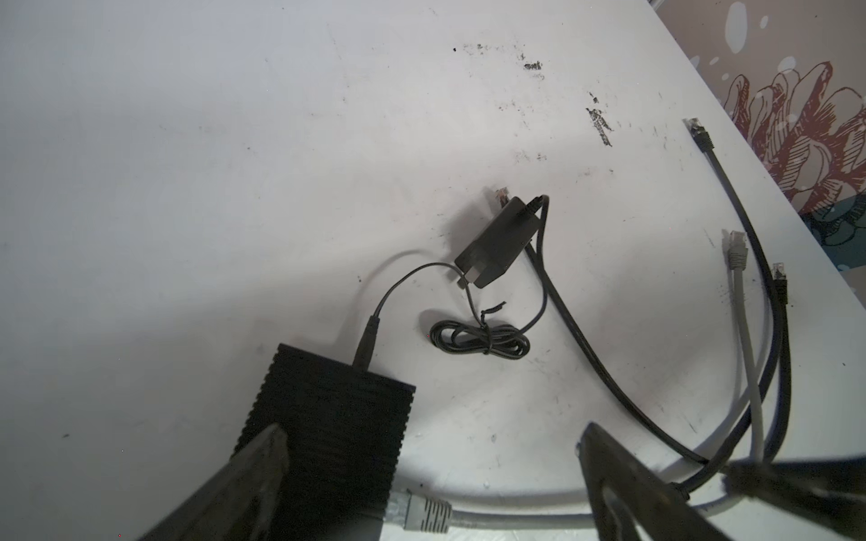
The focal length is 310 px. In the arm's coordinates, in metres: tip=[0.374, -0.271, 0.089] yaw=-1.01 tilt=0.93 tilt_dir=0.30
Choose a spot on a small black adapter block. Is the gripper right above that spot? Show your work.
Small black adapter block: at (496, 244)
Where the gripper would land: (391, 430)
Offset right in the image ≈ 0.057 m
Offset up in the image ≈ 0.093 m
Image right, in the arm's axes = (cos(yaw), sin(yaw)) = (cos(-1.01), sin(-1.01)) = (0.532, -0.847)
Image up, in the arm's axes = (-sin(yaw), cos(yaw)) = (0.847, 0.532)
Move = offset right · image right + offset up · image up = 0.057 · (0.532, -0.847) + 0.093 · (0.847, 0.532) = (0.109, 0.001) m
Goal = tip + move = (0.374, -0.271) + (0.109, 0.001) = (0.483, -0.270) m
Length of the move = √(0.109² + 0.001²) = 0.109 m
Lined up (within 0.02 m)? 0.109 ≥ 0.02, so no
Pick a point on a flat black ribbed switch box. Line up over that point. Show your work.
Flat black ribbed switch box: at (328, 411)
Where the gripper would land: (391, 430)
Offset right in the image ≈ -0.028 m
Offset up in the image ≈ 0.008 m
Image right, in the arm's axes = (cos(yaw), sin(yaw)) = (cos(-1.01), sin(-1.01)) = (0.532, -0.847)
Image up, in the arm's axes = (-sin(yaw), cos(yaw)) = (0.847, 0.532)
Move = offset right · image right + offset up · image up = -0.028 · (0.532, -0.847) + 0.008 · (0.847, 0.532) = (-0.008, 0.028) m
Goal = tip + move = (0.374, -0.271) + (-0.008, 0.028) = (0.366, -0.243) m
Length of the move = √((-0.008)² + 0.028²) = 0.029 m
Lined up before the move (within 0.02 m)? 0.029 ≥ 0.02, so no
